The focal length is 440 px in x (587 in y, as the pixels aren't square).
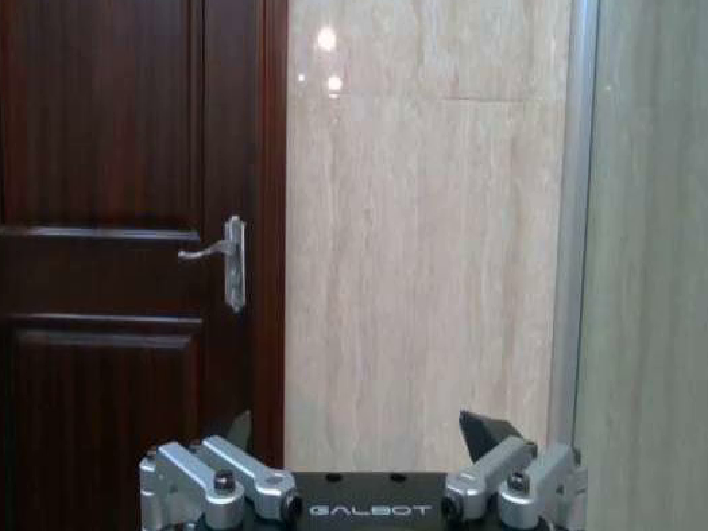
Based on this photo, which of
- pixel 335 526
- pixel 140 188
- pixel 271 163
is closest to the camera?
pixel 335 526

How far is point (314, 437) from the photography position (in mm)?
826

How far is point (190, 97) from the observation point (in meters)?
0.882

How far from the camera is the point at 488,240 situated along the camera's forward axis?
823 mm

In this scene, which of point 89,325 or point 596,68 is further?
point 89,325

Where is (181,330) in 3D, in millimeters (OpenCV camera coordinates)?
(-365, 103, 903)

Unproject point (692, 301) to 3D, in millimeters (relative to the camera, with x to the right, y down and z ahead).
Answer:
(425, 34, 566)

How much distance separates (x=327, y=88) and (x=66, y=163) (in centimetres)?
55.8

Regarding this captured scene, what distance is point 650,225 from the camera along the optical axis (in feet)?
2.152

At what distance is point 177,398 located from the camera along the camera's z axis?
35.85 inches

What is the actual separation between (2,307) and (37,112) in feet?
1.047

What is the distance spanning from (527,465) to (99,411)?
987mm

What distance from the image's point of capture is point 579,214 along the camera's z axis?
0.794 meters

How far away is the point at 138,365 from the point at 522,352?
782mm

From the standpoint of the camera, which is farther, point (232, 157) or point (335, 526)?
point (232, 157)

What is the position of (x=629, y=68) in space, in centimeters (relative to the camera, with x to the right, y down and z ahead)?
(45.3, -24.5, 74.5)

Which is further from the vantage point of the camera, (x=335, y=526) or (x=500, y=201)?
(x=500, y=201)

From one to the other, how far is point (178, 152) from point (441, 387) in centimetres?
63.3

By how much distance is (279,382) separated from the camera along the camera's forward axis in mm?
797

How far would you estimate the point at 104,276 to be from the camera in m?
0.891

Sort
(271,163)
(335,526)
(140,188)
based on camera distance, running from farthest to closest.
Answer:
(140,188) → (271,163) → (335,526)

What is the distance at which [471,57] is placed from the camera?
31.77 inches

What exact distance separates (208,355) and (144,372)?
0.462 ft
